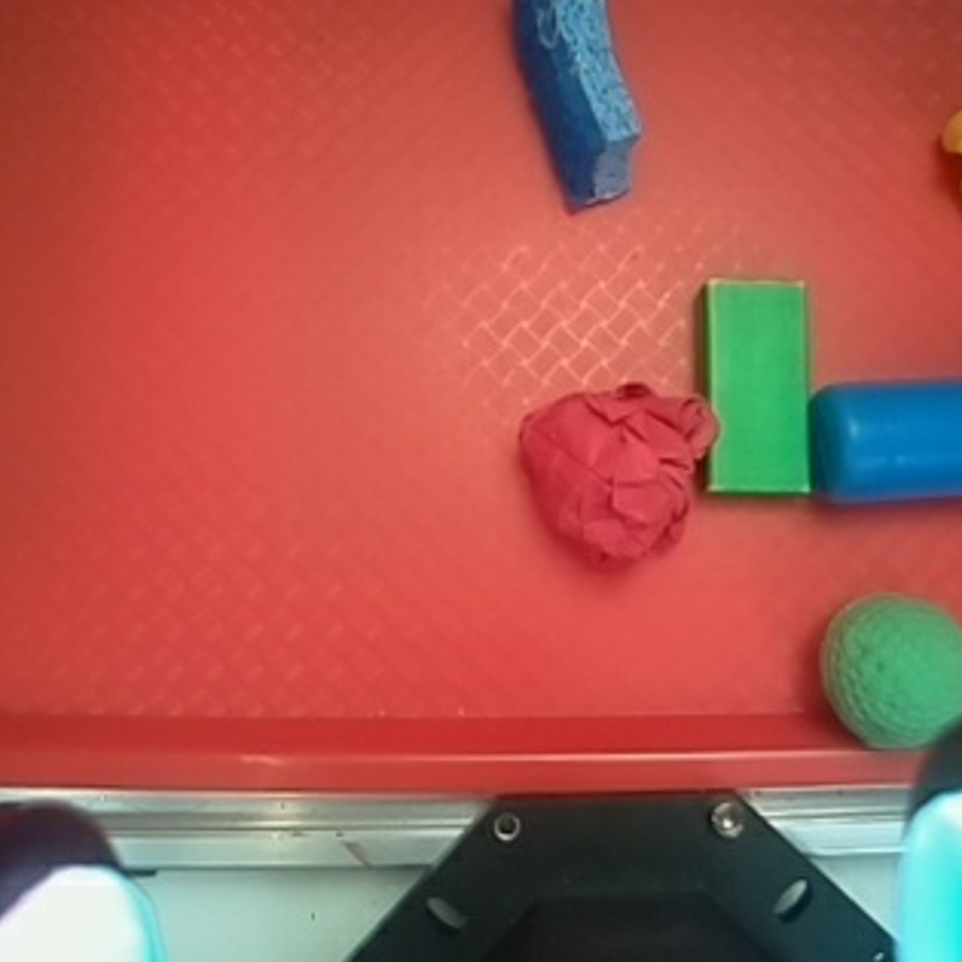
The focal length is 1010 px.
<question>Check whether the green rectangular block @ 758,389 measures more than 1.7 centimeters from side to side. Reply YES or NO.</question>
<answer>YES</answer>
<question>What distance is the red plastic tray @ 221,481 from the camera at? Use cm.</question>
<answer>Roughly 30.2 centimeters from the viewpoint.</answer>
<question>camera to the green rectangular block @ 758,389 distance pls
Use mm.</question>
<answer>295 millimeters from the camera.</answer>
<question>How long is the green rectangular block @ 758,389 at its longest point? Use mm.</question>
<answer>Around 64 millimeters, longest side.</answer>
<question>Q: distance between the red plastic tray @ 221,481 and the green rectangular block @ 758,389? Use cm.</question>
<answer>approx 16.2 centimeters</answer>
